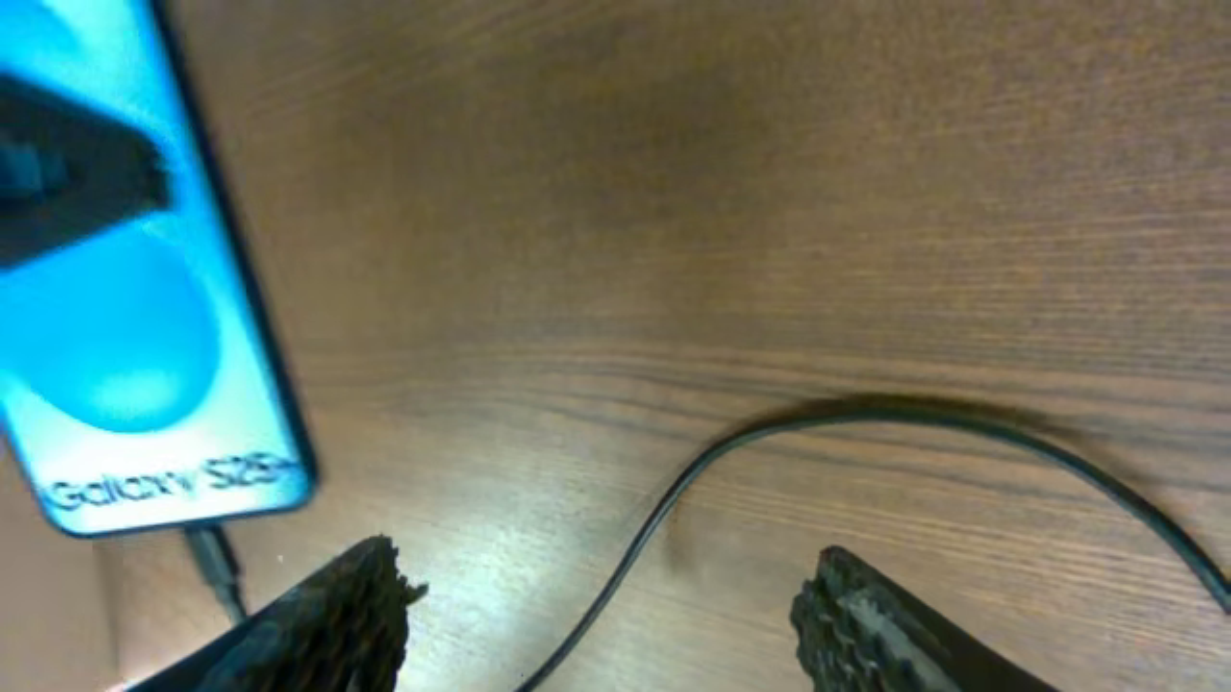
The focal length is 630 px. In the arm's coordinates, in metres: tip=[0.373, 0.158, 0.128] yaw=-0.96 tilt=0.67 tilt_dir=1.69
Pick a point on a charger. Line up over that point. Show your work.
Charger: at (764, 427)
Going straight down, the gripper lands at: (852, 405)
Offset right in the picture ≈ -0.029 m
Offset up in the picture ≈ -0.012 m
Picture right, in the arm's axes = (cos(yaw), sin(yaw)) = (cos(-0.96), sin(-0.96)) = (0.574, -0.819)
Picture up, in the arm's axes = (-sin(yaw), cos(yaw)) = (0.819, 0.574)
Move = offset right * picture right + offset up * picture up = -0.029 * (0.574, -0.819) + (-0.012) * (0.819, 0.574) = (-0.026, 0.017) m
Target = tip + move = (0.373, 0.158) + (-0.026, 0.017) = (0.347, 0.175) m
Distance to move = sqrt((-0.026)^2 + 0.017^2) = 0.031 m
Already lined up (within 0.02 m)? 0.031 >= 0.02, so no
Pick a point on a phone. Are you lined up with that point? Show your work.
Phone: at (135, 327)
Going straight down, the gripper lands at: (852, 405)
Offset right in the picture ≈ -0.125 m
Offset up in the picture ≈ 0.031 m
Picture right, in the arm's axes = (cos(yaw), sin(yaw)) = (cos(-0.96), sin(-0.96)) = (0.574, -0.819)
Picture up, in the arm's axes = (-sin(yaw), cos(yaw)) = (0.819, 0.574)
Move = offset right * picture right + offset up * picture up = -0.125 * (0.574, -0.819) + 0.031 * (0.819, 0.574) = (-0.046, 0.120) m
Target = tip + move = (0.373, 0.158) + (-0.046, 0.120) = (0.327, 0.278) m
Distance to move = sqrt((-0.046)^2 + 0.120^2) = 0.129 m
Lined up (within 0.02 m)? 0.129 >= 0.02, so no
